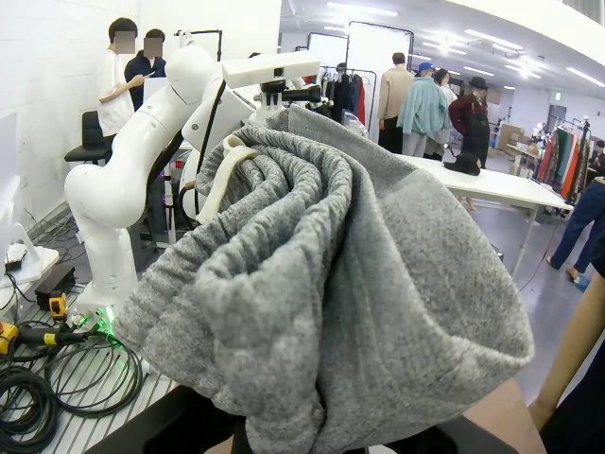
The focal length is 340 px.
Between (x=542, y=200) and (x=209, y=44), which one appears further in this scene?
(x=209, y=44)

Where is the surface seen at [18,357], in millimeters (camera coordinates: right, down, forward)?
(-663, 286, 561)

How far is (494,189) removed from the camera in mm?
1694

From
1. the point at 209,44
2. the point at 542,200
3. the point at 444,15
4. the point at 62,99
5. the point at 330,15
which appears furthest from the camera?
the point at 330,15

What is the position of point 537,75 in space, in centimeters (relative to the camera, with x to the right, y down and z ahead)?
(397.8, -269.8, 437.2)

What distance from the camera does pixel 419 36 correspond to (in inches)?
183.74

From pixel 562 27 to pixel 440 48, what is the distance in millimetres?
2220

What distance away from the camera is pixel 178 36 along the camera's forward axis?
83.53 inches

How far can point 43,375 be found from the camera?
0.558 meters

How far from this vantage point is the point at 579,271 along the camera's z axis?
92.92 inches

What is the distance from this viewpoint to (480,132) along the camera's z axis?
10.713 feet

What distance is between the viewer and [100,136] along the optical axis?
2.678 meters

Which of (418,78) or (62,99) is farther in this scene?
(418,78)

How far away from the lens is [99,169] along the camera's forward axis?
0.609m

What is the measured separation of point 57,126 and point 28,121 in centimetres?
39.1

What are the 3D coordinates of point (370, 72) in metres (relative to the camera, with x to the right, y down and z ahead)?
(0.814, -1.954, 3.761)

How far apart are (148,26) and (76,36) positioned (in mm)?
952

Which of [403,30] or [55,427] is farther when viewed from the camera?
[403,30]

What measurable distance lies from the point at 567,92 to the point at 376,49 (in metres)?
3.763

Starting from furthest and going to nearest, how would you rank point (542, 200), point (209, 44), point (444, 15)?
point (444, 15)
point (209, 44)
point (542, 200)

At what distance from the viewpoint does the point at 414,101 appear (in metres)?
3.353

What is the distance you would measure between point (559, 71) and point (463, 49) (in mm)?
1760

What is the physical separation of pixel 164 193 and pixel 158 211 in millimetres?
155
